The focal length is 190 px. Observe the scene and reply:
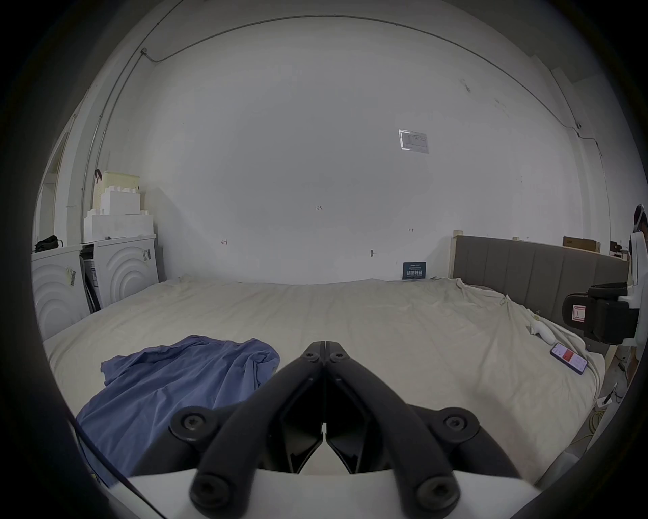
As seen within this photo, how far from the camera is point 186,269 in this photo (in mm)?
1202

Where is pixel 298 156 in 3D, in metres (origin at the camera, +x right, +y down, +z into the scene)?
(-0.168, -0.658, 1.091)

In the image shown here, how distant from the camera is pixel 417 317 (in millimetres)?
633

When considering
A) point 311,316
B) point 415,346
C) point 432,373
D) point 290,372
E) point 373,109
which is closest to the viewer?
point 290,372

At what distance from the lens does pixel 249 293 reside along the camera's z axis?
3.017ft

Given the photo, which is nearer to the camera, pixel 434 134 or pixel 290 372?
pixel 290 372

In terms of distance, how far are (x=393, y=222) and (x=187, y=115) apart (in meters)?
1.845

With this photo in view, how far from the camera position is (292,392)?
0.209 feet

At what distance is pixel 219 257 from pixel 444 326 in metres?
1.322

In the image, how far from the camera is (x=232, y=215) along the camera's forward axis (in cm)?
114.7

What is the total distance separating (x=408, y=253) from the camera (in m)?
1.189

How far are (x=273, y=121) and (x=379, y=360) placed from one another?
1.424m

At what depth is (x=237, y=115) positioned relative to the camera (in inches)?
40.40

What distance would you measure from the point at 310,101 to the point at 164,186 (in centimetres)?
128.2

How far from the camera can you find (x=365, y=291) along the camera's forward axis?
37.77 inches

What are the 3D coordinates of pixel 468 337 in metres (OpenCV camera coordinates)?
(0.448, 0.240, 0.453)

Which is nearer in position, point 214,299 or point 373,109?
point 214,299

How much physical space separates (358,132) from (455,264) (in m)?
1.079

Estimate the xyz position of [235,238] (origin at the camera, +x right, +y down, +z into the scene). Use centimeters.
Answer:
(-58.8, -14.5, 117.0)

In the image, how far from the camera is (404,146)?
107.5cm

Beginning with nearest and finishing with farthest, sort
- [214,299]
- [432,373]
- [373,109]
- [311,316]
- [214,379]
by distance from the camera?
1. [214,379]
2. [432,373]
3. [311,316]
4. [214,299]
5. [373,109]

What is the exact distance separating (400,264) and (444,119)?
1.201 meters

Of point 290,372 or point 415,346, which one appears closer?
point 290,372
